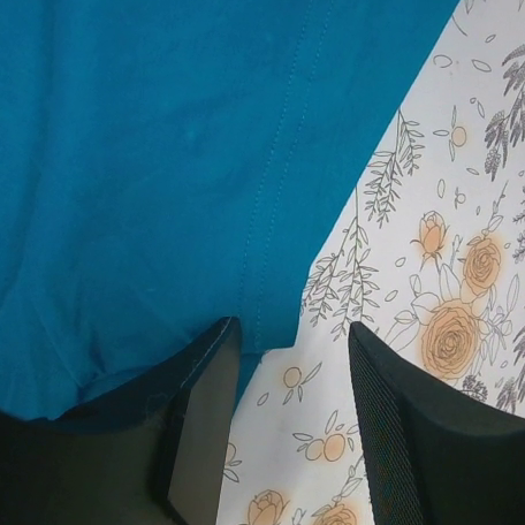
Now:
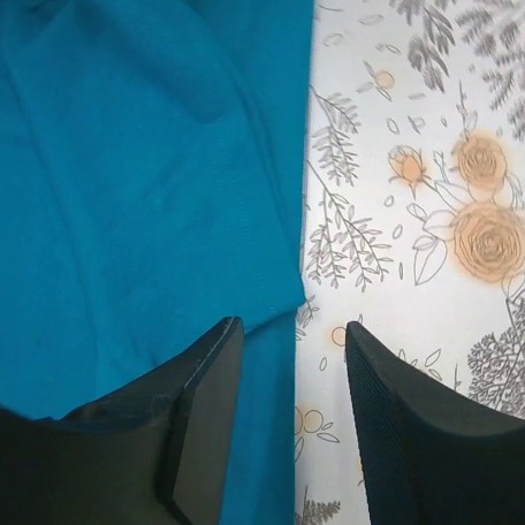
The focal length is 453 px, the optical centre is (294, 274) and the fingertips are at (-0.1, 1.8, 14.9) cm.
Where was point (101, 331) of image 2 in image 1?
[36, 273]
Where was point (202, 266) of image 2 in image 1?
[201, 244]
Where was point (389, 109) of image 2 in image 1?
[447, 169]
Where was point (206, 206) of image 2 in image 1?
[240, 173]
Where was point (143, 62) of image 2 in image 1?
out of view
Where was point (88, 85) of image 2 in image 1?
out of view
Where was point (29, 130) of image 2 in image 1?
out of view
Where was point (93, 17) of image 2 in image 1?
out of view
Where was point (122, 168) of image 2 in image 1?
[166, 64]
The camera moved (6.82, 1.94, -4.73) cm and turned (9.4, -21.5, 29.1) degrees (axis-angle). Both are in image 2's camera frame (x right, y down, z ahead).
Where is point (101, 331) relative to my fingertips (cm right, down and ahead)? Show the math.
In image 1: (36, 273)
Lens distortion: small
With the camera's turn undone = (36, 273) rotated by (-9.4, 21.5, -29.1) degrees = (264, 417)
Disparity in x = 264 - 101 = 163 px
Pixels from centre = 264 - 294 = -30 px
Depth = (focal length × move right - pixels from centre × move ahead) / disparity = (453 × 6.82 - (-30) × (-4.73)) / 163 = (3089.46 - 141.9) / 163 = 2947.56 / 163 = 18.1 cm
Right of the camera = (x - centre x) × depth / focal length = (101 - 294) × 18.1 / 453 = -7.7 cm
Down from the camera = (y - centre y) × depth / focal length = (331 - 274) × 18.1 / 453 = 2.3 cm
From the fingertips = (right, down, depth) - fingertips = (-7.7, 2.3, 18.1) - (-0.1, 1.8, 14.9) = (-7.6, 0.5, 3.2) cm
If I closed now, would that point be between the fingertips? no
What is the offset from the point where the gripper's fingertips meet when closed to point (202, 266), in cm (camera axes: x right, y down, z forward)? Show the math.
In image 1: (201, 244)
Lens distortion: small
With the camera's turn undone = (201, 244) rotated by (-9.4, 21.5, -29.1) degrees = (382, 322)
Disparity in x = 382 - 202 = 180 px
Pixels from centre = 382 - 294 = 88 px
Depth = (focal length × move right - pixels from centre × move ahead) / disparity = (453 × 6.82 - 88 × (-4.73)) / 180 = (3089.46 - (-416.24)) / 180 = 3505.7 / 180 = 19.5 cm
Right of the camera = (x - centre x) × depth / focal length = (202 - 294) × 19.5 / 453 = -4.0 cm
Down from the camera = (y - centre y) × depth / focal length = (266 - 274) × 19.5 / 453 = -0.3 cm
From the fingertips = (right, down, depth) - fingertips = (-4.0, -0.3, 19.5) - (-0.1, 1.8, 14.9) = (-3.9, -2.1, 4.6) cm
If I closed now, would that point be between the fingertips? no
